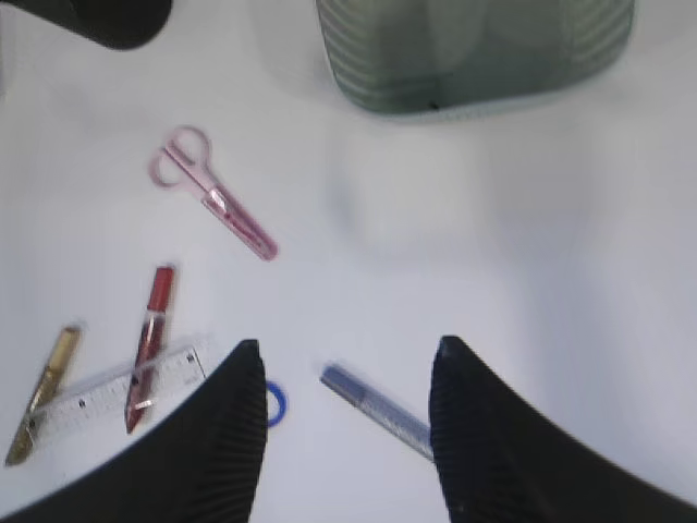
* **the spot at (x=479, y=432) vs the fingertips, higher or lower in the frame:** Lower.
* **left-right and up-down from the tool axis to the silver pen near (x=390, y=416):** Right by 33 millimeters / down by 183 millimeters.
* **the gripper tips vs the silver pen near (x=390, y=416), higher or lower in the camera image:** Higher.
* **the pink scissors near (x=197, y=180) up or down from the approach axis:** Down.
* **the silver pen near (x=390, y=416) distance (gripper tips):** 259 millimeters.
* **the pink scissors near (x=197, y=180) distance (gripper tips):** 304 millimeters.
